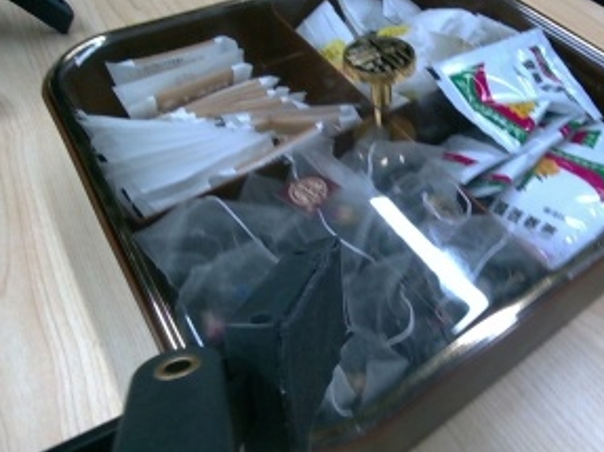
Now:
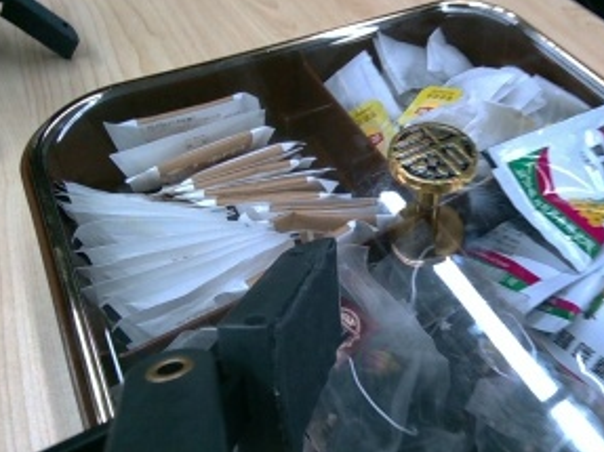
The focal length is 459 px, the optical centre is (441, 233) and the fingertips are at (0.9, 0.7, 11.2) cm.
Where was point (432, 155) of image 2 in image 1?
[378, 57]
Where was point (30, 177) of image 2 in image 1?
[52, 100]
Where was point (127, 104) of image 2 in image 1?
[122, 49]
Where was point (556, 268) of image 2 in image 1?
[491, 153]
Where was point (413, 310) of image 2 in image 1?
[370, 179]
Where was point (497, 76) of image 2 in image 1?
[443, 13]
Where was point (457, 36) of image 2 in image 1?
out of view
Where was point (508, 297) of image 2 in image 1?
[450, 171]
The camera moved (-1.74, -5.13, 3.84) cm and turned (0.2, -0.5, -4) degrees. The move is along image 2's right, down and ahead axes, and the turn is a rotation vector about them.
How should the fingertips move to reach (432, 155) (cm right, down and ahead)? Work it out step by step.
Match in image 1: (378, 57)
Lens distortion: small
Without the rotation = (378, 57) rotated by (-0.2, 0.5, 4) degrees = (394, 55)
Shift in y = 55 - 155 = -100 px
Pixels from centre = 55 - 233 = -178 px
Depth = (focal length * move down - pixels from centre * move ahead) / shift = (459 * (-5.13) - (-178) * 3.84) / (-100) = (-2354.67 - (-683.52)) / (-100) = -1671.15 / (-100) = 16.7 cm
Right of the camera = (x - centre x) * depth / focal length = (432 - 441) * 16.7 / 459 = -0.3 cm
Down from the camera = (y - centre y) * depth / focal length = (155 - 233) * 16.7 / 459 = -2.8 cm
Offset = (right, down, depth) - fingertips = (-0.3, -2.8, 16.7) - (0.9, 0.7, 11.2) = (-1.2, -3.5, 5.5) cm
Between the fingers? no
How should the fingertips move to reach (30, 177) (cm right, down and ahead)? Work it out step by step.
Match in image 1: (52, 100)
Lens distortion: small
Without the rotation = (52, 100) rotated by (-0.2, 0.5, 4) degrees = (69, 76)
Shift in y = 76 - 177 = -101 px
Pixels from centre = 76 - 233 = -157 px
Depth = (focal length * move down - pixels from centre * move ahead) / shift = (459 * (-5.13) - (-157) * 3.84) / (-101) = (-2354.67 - (-602.88)) / (-101) = -1751.79 / (-101) = 17.3 cm
Right of the camera = (x - centre x) * depth / focal length = (30 - 441) * 17.3 / 459 = -15.5 cm
Down from the camera = (y - centre y) * depth / focal length = (177 - 233) * 17.3 / 459 = -2.1 cm
Offset = (right, down, depth) - fingertips = (-15.5, -2.1, 17.3) - (0.9, 0.7, 11.2) = (-16.4, -2.8, 6.1) cm
Between the fingers? no
